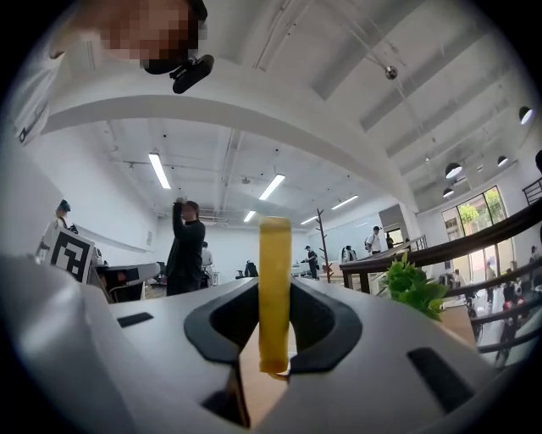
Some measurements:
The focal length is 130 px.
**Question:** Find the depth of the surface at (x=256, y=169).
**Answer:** 365.9 cm

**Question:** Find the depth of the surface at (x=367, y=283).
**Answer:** 65.5 cm

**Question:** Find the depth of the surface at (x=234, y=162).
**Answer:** 297.1 cm

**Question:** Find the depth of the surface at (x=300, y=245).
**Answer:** 705.7 cm

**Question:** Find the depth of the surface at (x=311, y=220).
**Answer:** 699.0 cm

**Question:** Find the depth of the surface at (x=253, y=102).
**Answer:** 88.3 cm

